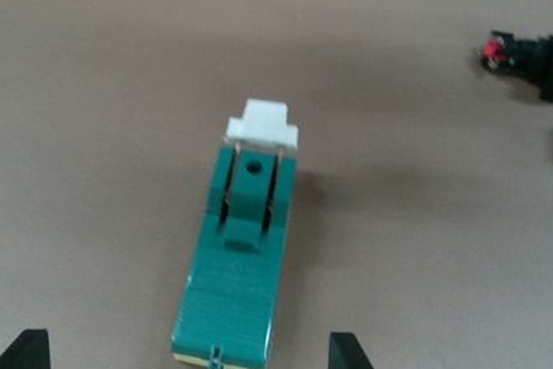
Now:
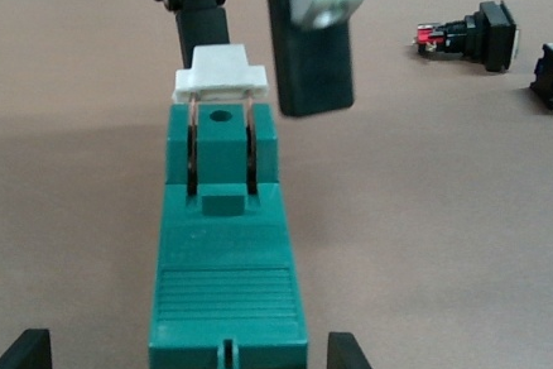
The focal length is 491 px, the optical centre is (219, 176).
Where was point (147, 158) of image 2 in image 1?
[204, 151]
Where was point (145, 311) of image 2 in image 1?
[179, 292]
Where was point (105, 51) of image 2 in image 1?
[190, 10]
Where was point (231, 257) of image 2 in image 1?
[235, 286]
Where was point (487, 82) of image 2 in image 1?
[531, 113]
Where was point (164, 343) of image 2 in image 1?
[180, 340]
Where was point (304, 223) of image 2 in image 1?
[308, 241]
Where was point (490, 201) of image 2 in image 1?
[463, 251]
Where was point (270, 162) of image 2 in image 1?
[282, 213]
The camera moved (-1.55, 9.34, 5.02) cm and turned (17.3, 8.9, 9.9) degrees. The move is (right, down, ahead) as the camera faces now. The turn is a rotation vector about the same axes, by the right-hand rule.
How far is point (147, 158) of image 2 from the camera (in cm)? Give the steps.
Match in image 1: (204, 151)
Lens distortion: small
Without the rotation = (204, 151) rotated by (-17.3, -8.9, -9.9) degrees = (134, 312)
Shift in y = 312 - 158 = 154 px
Pixels from centre = 312 - 176 = 136 px
Depth = (focal length × move down - pixels from centre × move ahead) / shift = (491 × 9.34 - 136 × 5.02) / 154 = (4585.94 - 682.72) / 154 = 3903.22 / 154 = 25.3 cm
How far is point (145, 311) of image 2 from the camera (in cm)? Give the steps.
Match in image 1: (179, 292)
Lens distortion: small
Without the rotation = (179, 292) rotated by (-17.3, -8.9, -9.9) degrees = (128, 485)
Shift in y = 485 - 311 = 174 px
Pixels from centre = 485 - 176 = 309 px
Depth = (focal length × move down - pixels from centre × move ahead) / shift = (491 × 9.34 - 309 × 5.02) / 174 = (4585.94 - 1551.18) / 174 = 3034.76 / 174 = 17.4 cm
